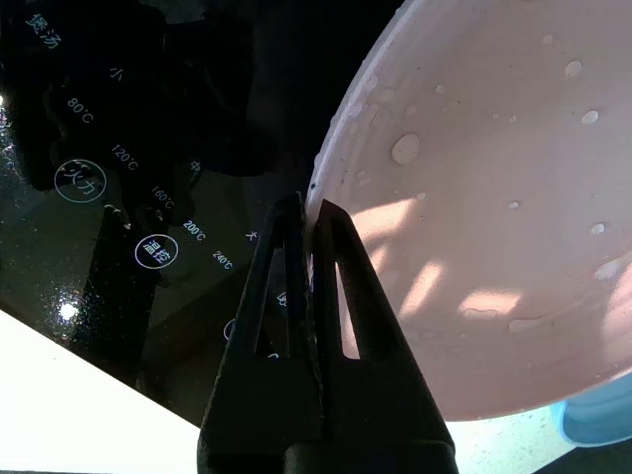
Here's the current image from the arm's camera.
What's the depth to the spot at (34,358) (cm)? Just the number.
14.4
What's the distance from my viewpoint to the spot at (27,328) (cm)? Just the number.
13.6
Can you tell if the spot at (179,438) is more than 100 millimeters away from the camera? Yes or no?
Yes.
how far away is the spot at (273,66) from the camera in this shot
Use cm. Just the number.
11.6
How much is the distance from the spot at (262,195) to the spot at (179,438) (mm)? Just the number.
127
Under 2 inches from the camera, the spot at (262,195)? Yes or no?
No.
